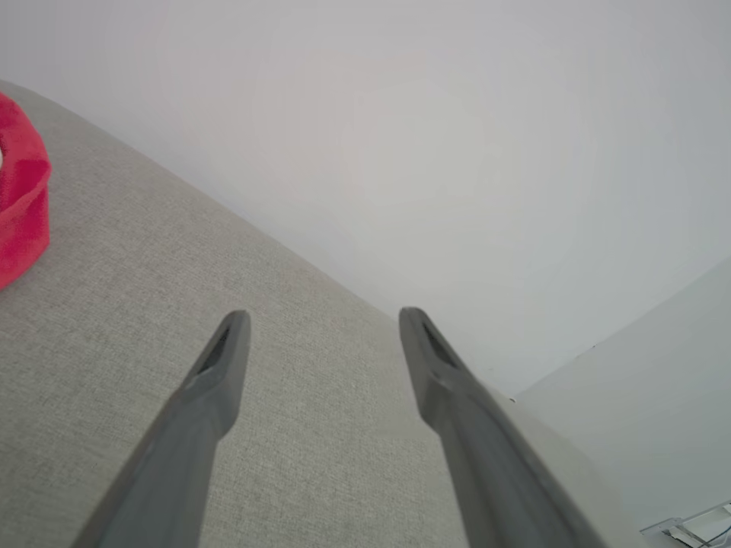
<question>Out of the point at (565, 109) and the point at (75, 491), which one is the farther away? Reply in plain English.</question>
<answer>The point at (565, 109) lies farther out.</answer>
<question>What's the range from the camera to the point at (436, 463)? Reply in plain English.</question>
<answer>Looks like 30.3 cm.</answer>
<question>Give me the range from the camera to the point at (335, 99). Reply in plain English.</question>
<answer>46.4 cm or so.</answer>
<question>Is the point at (2, 350) nearer than 9.7 cm to the camera or not? Yes or no?</question>
<answer>no</answer>
<question>whats closer to the camera the point at (665, 277) or the point at (150, 126)
Reply in plain English.</question>
<answer>The point at (150, 126) is closest.</answer>
<question>How far do you reckon the point at (665, 277) is from the point at (2, 350)? Reply in plain English.</question>
<answer>It's about 87.9 cm.</answer>
